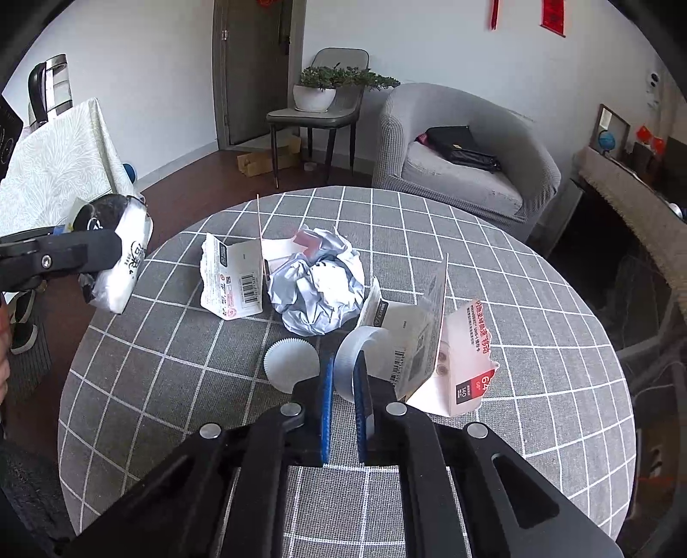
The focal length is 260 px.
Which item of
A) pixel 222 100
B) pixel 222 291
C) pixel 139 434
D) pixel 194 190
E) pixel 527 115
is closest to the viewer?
pixel 139 434

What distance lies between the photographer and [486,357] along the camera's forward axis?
0.127 meters

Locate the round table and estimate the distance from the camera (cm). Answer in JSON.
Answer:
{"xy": [172, 386], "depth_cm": 12.4}

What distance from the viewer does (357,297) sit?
0.462 feet

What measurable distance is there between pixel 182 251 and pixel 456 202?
904 mm

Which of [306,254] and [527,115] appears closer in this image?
[306,254]

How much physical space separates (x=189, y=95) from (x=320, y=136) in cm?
115.9

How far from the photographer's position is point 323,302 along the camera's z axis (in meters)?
0.132

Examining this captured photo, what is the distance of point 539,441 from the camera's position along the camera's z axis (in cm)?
11.1

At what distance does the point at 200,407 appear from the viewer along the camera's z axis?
4.71 inches

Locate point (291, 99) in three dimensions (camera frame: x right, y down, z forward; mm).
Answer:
(-546, -2023, 2248)

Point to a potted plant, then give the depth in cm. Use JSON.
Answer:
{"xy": [318, 95], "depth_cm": 103.1}

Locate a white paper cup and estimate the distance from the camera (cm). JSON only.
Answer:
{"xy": [361, 348], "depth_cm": 11.8}

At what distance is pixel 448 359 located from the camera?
0.154 m

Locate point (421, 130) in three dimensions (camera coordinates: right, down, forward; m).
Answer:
(0.386, -0.775, 1.076)

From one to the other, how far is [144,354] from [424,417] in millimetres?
168

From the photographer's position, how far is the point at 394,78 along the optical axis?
1.083 m

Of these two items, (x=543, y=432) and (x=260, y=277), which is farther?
(x=260, y=277)

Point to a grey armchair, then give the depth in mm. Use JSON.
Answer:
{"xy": [458, 183], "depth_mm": 812}

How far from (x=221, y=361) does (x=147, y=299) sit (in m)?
0.089

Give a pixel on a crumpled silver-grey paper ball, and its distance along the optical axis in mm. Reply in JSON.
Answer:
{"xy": [318, 288], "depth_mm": 130}

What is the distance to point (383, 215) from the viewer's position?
259 millimetres
